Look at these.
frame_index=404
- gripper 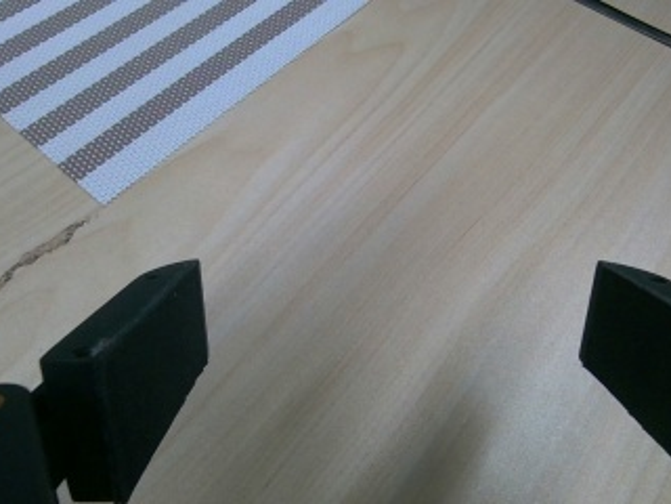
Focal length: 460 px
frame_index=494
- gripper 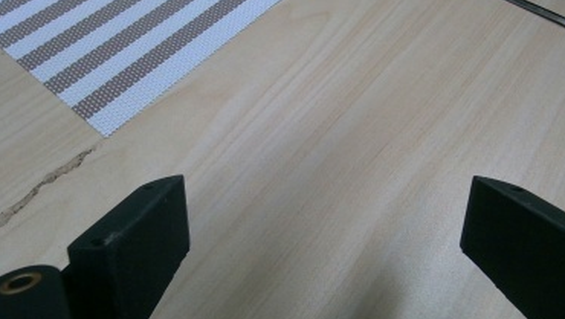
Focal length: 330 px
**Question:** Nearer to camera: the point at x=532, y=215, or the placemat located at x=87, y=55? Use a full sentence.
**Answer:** For the point at x=532, y=215 versus the placemat located at x=87, y=55, closer to the camera is the point at x=532, y=215.

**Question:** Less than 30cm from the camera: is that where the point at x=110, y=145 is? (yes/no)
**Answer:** Yes

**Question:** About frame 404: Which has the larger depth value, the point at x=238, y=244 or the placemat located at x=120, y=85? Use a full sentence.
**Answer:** Of the point at x=238, y=244 and the placemat located at x=120, y=85, the one with the larger depth is the placemat located at x=120, y=85.

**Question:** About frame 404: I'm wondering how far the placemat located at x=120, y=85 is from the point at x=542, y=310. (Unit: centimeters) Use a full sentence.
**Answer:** The direct distance between the point at x=542, y=310 and the placemat located at x=120, y=85 works out to 17.7cm.

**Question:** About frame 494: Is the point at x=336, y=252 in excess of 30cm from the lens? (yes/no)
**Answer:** No

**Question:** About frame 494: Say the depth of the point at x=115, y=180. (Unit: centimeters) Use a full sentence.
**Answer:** From where the picture was taken, the point at x=115, y=180 is about 14.4cm away.

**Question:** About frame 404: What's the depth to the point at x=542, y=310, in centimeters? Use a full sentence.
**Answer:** The camera sees the point at x=542, y=310 at a depth of 14.3cm.

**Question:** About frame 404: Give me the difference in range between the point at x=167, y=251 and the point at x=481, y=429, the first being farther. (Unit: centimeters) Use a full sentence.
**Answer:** The distance from the camera to the point at x=167, y=251 minus the distance to the point at x=481, y=429 comes out to 2.3cm.

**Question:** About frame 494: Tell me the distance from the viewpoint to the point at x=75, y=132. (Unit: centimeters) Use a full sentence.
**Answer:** From where the picture was taken, the point at x=75, y=132 is about 15.5cm away.

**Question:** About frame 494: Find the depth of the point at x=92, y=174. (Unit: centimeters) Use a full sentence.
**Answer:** Along the camera's viewing axis, the point at x=92, y=174 is 14.5cm out.

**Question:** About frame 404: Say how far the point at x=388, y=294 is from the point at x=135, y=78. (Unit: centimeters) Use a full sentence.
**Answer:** The real-world distance between the point at x=388, y=294 and the point at x=135, y=78 is approximately 13.3cm.

